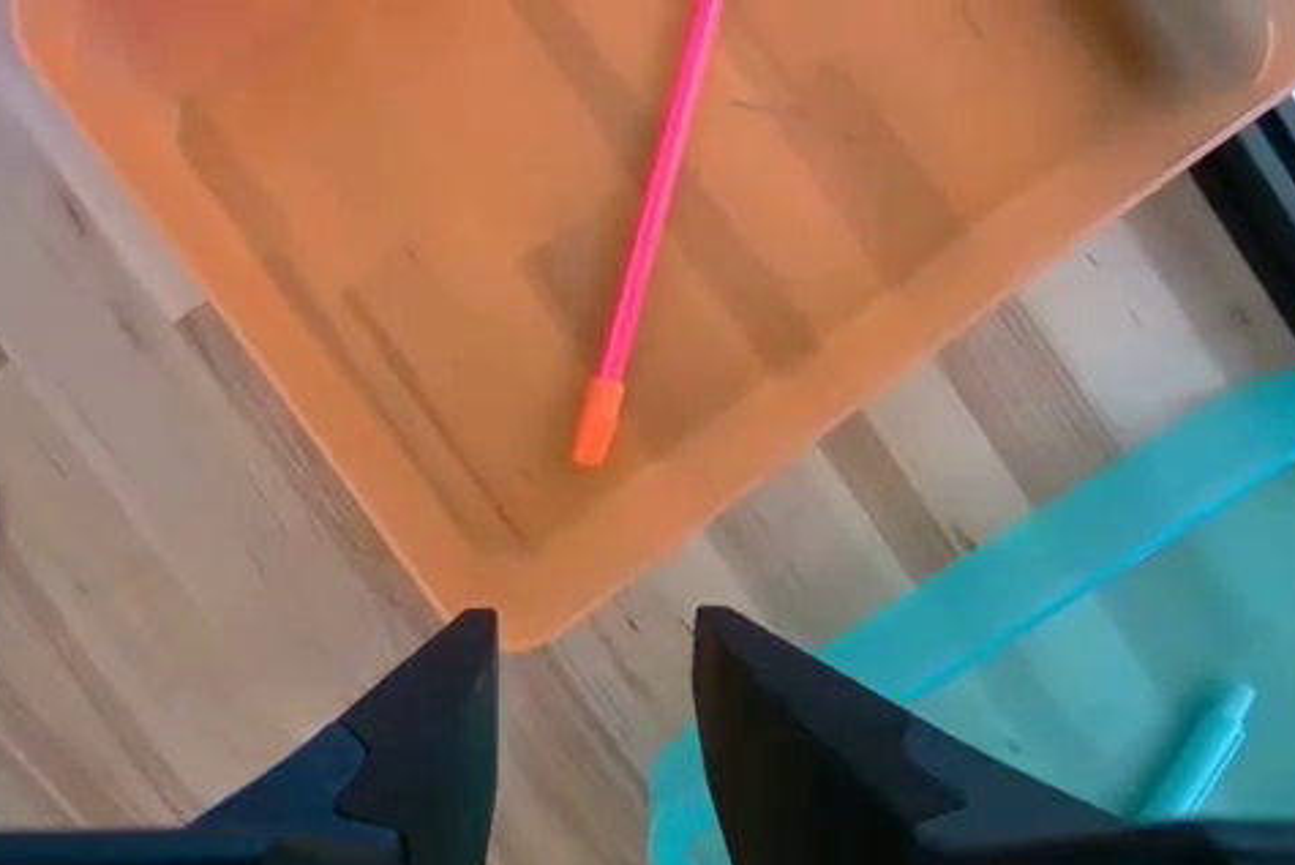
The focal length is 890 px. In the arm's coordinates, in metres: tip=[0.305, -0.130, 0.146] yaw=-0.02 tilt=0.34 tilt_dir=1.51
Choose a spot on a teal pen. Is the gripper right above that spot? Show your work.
Teal pen: at (1195, 773)
Going straight down, the gripper lands at: (551, 546)
Offset right in the picture ≈ 0.200 m
Offset up in the picture ≈ -0.071 m
Picture right, in the arm's axes = (cos(yaw), sin(yaw)) = (cos(-0.02), sin(-0.02)) = (1.000, -0.020)
Picture up, in the arm's axes = (-sin(yaw), cos(yaw)) = (0.020, 1.000)
Move = offset right × picture right + offset up × picture up = 0.200 × (1.000, -0.020) + (-0.071) × (0.020, 1.000) = (0.199, -0.075) m
Target = tip + move = (0.305, -0.130) + (0.199, -0.075) = (0.504, -0.205) m
Length of the move = √(0.199² + (-0.075)²) = 0.213 m
Lined up (within 0.02 m)? 0.213 ≥ 0.02, so no
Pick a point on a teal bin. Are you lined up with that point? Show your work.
Teal bin: at (1140, 650)
Going straight down, the gripper lands at: (551, 546)
Offset right in the picture ≈ 0.186 m
Offset up in the picture ≈ -0.033 m
Picture right, in the arm's axes = (cos(yaw), sin(yaw)) = (cos(-0.02), sin(-0.02)) = (1.000, -0.020)
Picture up, in the arm's axes = (-sin(yaw), cos(yaw)) = (0.020, 1.000)
Move = offset right × picture right + offset up × picture up = 0.186 × (1.000, -0.020) + (-0.033) × (0.020, 1.000) = (0.185, -0.037) m
Target = tip + move = (0.305, -0.130) + (0.185, -0.037) = (0.490, -0.167) m
Length of the move = √(0.185² + (-0.037)²) = 0.189 m
Lined up (within 0.02 m)? 0.189 ≥ 0.02, so no
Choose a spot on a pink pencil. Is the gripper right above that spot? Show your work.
Pink pencil: at (601, 413)
Going straight down, the gripper lands at: (551, 546)
Offset right in the picture ≈ 0.013 m
Offset up in the picture ≈ 0.039 m
Picture right, in the arm's axes = (cos(yaw), sin(yaw)) = (cos(-0.02), sin(-0.02)) = (1.000, -0.020)
Picture up, in the arm's axes = (-sin(yaw), cos(yaw)) = (0.020, 1.000)
Move = offset right × picture right + offset up × picture up = 0.013 × (1.000, -0.020) + 0.039 × (0.020, 1.000) = (0.014, 0.039) m
Target = tip + move = (0.305, -0.130) + (0.014, 0.039) = (0.319, -0.091) m
Length of the move = √(0.014² + 0.039²) = 0.041 m
Lined up (within 0.02 m)? 0.041 ≥ 0.02, so no
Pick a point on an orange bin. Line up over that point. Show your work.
Orange bin: at (377, 151)
Going straight down, the gripper lands at: (551, 546)
Offset right in the picture ≈ -0.052 m
Offset up in the picture ≈ 0.116 m
Picture right, in the arm's axes = (cos(yaw), sin(yaw)) = (cos(-0.02), sin(-0.02)) = (1.000, -0.020)
Picture up, in the arm's axes = (-sin(yaw), cos(yaw)) = (0.020, 1.000)
Move = offset right × picture right + offset up × picture up = -0.052 × (1.000, -0.020) + 0.116 × (0.020, 1.000) = (-0.050, 0.117) m
Target = tip + move = (0.305, -0.130) + (-0.050, 0.117) = (0.255, -0.013) m
Length of the move = √((-0.050)² + 0.117²) = 0.127 m
Already lined up (within 0.02 m)? 0.127 ≥ 0.02, so no
